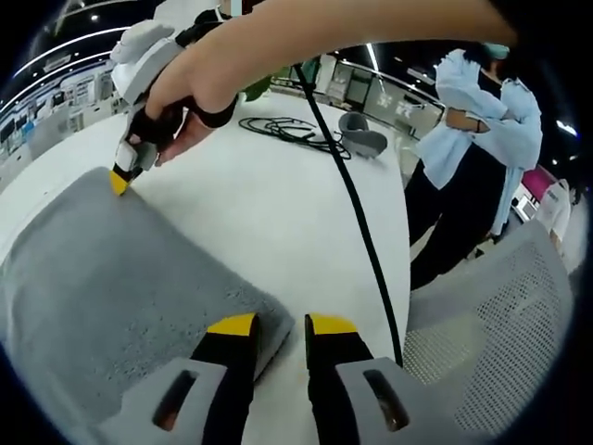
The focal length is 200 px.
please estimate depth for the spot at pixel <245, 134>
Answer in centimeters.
42.2 centimeters
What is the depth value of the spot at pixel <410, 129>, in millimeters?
4727 millimeters
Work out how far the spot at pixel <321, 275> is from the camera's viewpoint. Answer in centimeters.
17.8 centimeters
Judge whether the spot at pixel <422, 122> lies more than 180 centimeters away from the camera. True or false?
true
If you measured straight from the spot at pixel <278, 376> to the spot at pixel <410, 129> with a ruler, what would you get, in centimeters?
677.4 centimeters
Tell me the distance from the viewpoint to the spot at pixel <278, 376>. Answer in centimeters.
10.5 centimeters
